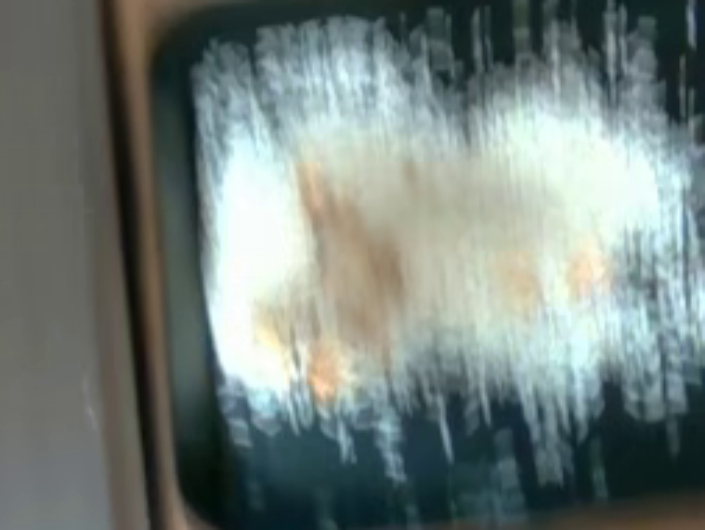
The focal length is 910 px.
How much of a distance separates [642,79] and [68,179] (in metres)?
0.210

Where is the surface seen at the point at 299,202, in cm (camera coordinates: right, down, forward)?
(-1.9, -2.2, 31.3)

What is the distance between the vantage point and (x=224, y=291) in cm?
30.5

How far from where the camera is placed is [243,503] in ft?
0.942

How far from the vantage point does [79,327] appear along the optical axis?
302mm

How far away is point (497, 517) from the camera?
287 millimetres

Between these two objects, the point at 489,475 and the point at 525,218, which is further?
the point at 525,218

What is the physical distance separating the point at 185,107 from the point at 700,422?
0.203 meters

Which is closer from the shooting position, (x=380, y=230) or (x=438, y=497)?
(x=438, y=497)

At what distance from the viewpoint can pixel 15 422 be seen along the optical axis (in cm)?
29.2

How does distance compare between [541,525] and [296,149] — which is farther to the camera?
[296,149]

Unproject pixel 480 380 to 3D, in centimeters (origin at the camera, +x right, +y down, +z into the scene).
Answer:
(4.0, 3.7, 29.9)

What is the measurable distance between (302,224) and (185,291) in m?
0.046

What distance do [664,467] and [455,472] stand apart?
6.4 cm

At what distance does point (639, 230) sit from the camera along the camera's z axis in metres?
0.314

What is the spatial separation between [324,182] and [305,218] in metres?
0.015

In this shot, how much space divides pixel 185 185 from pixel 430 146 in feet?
0.288

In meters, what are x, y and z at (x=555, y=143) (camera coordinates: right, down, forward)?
(0.070, -0.043, 0.323)

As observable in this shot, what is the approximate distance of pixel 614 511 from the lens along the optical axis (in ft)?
0.947

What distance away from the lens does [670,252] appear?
312 millimetres

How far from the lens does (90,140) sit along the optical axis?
32.2 cm
